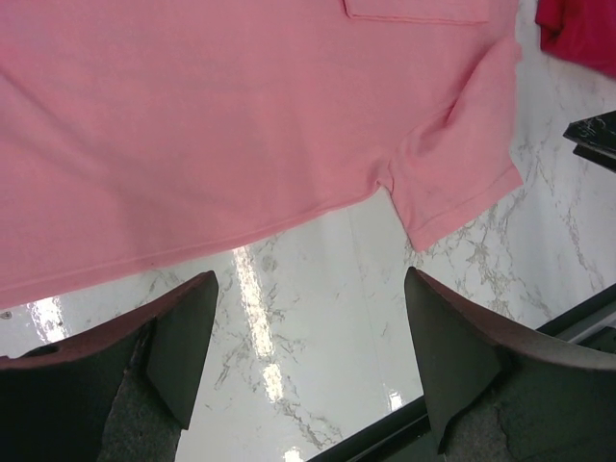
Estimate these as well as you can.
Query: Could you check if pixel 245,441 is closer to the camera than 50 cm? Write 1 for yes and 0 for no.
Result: 1
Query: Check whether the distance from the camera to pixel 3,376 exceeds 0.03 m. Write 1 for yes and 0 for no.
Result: 1
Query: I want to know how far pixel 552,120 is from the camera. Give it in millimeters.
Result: About 447 mm from the camera.
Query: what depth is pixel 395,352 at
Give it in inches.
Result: Estimated at 14 in.
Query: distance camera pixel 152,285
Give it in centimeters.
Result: Roughly 25 cm from the viewpoint.
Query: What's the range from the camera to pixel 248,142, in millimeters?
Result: It's roughly 278 mm from the lens.
